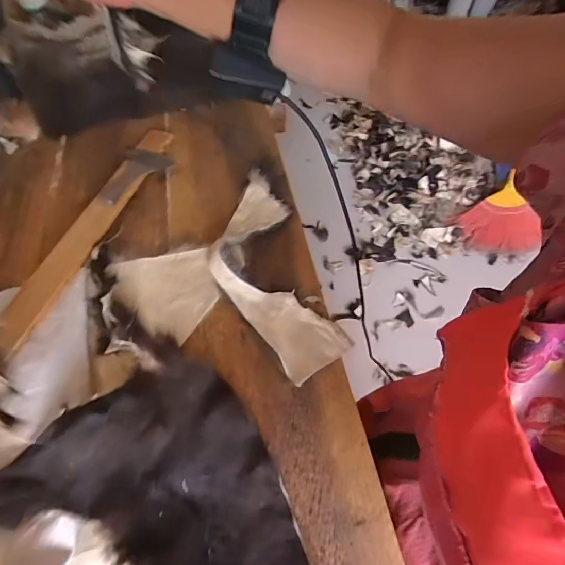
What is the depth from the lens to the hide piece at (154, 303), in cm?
48.2
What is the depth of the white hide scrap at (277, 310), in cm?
51.6
